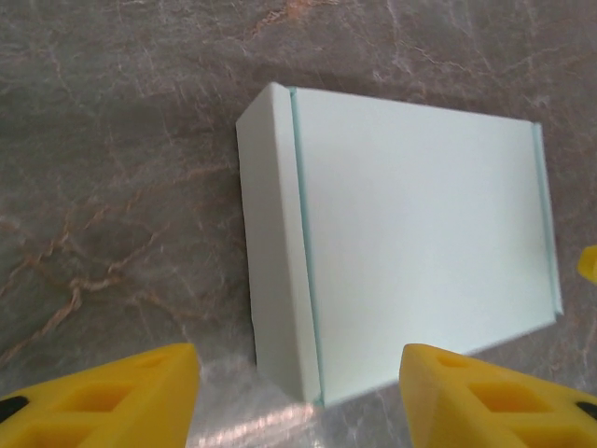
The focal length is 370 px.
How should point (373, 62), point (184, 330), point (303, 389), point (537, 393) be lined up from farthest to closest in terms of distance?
point (373, 62) > point (184, 330) > point (303, 389) > point (537, 393)

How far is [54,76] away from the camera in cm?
12.1

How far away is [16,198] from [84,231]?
0.021 metres

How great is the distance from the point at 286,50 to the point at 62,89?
93 mm

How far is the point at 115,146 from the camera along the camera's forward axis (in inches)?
5.07

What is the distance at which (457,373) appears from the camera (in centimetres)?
7.3

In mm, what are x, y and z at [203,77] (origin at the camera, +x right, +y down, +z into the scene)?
(-36, -59, 147)

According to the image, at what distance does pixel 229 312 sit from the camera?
0.144 metres

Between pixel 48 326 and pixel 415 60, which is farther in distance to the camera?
pixel 415 60

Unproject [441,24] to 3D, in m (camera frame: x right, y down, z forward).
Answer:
(0.090, -0.122, 0.222)

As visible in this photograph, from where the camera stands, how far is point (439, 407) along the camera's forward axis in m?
0.070

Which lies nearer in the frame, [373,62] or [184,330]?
[184,330]

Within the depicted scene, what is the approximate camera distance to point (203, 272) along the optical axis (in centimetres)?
14.0

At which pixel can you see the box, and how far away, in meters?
[420, 243], 0.140 meters

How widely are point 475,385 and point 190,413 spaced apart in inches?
2.55

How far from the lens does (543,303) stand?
0.581ft

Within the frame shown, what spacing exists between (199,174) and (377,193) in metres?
0.068

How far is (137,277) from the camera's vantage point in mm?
129
